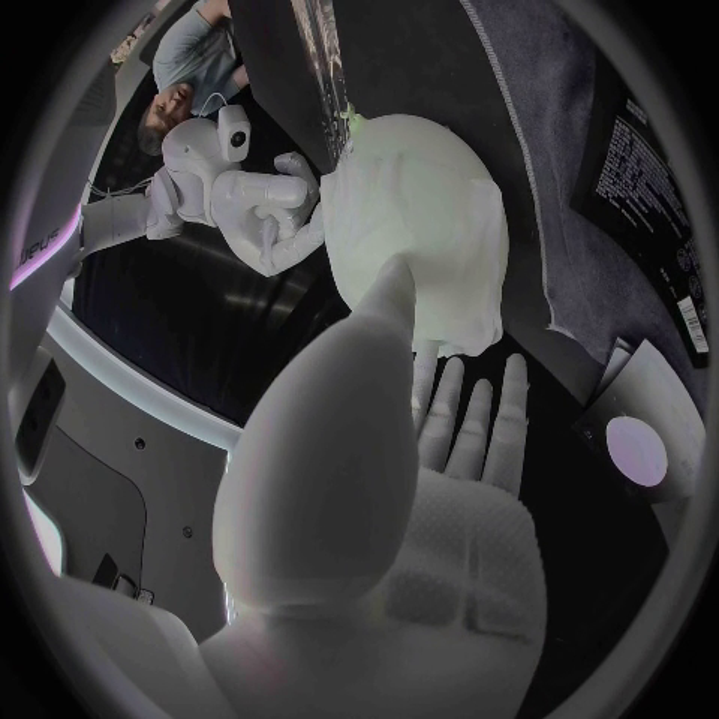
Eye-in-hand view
100 inches — is point [255, 342] closer than that to the camera? Write 1 for yes and 0 for no. -> 1
Checking: how far is point [190, 361] from point [301, 327]? -> 29.8 inches
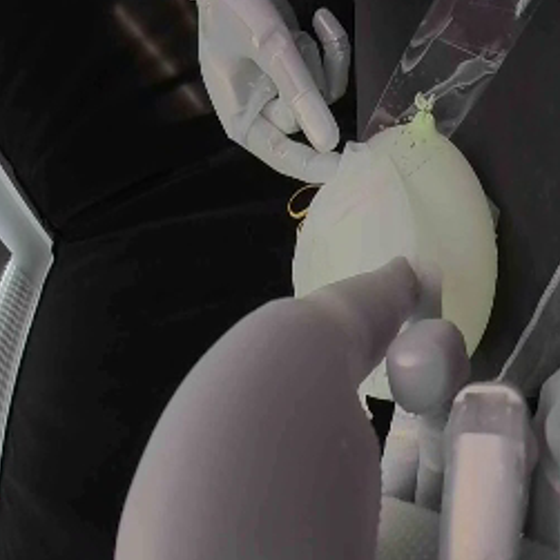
20 inches — is point [188, 192] closer than that to the camera? Write 1 for yes and 0 for no. -> 0
Checking: how far is point [188, 192] from point [199, 257]? -> 11.1 inches
